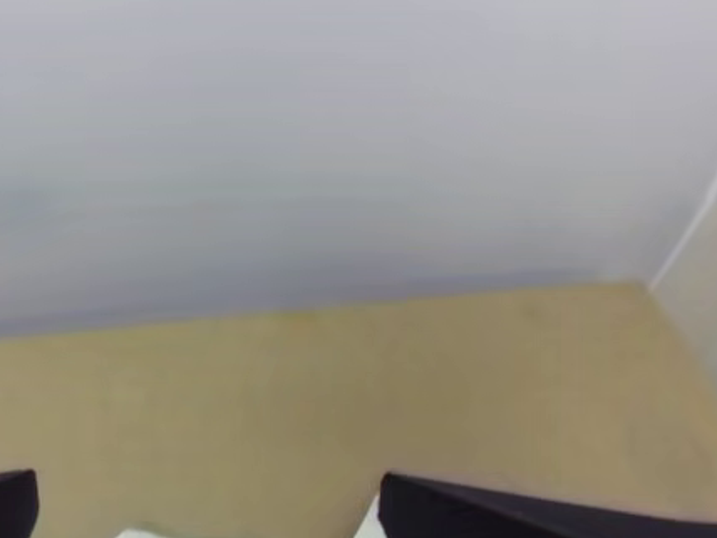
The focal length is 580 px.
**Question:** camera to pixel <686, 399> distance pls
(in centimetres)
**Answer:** 71.4 centimetres.

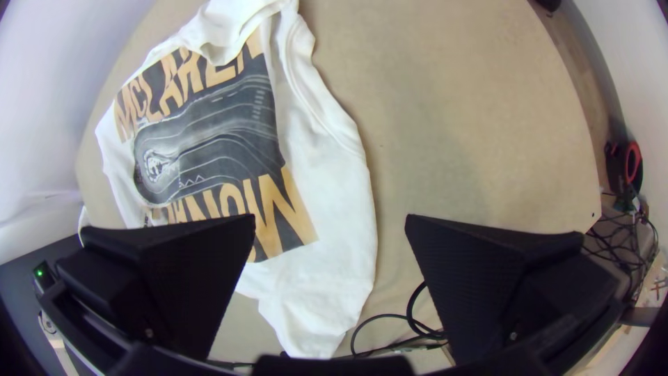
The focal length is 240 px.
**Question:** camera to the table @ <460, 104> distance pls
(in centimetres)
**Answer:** 23.1 centimetres.

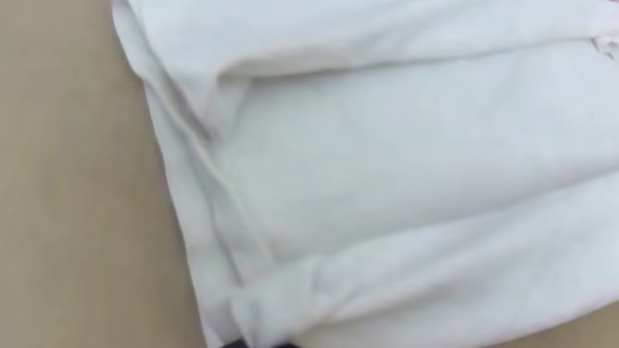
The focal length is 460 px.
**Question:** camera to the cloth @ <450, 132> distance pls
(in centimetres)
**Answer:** 26.0 centimetres.

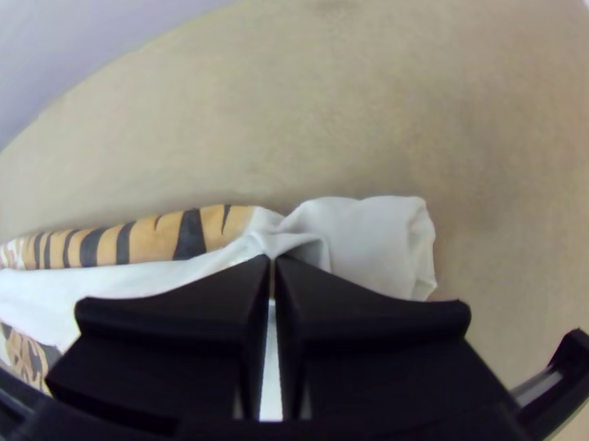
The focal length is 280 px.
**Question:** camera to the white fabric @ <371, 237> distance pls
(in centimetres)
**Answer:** 11.8 centimetres.

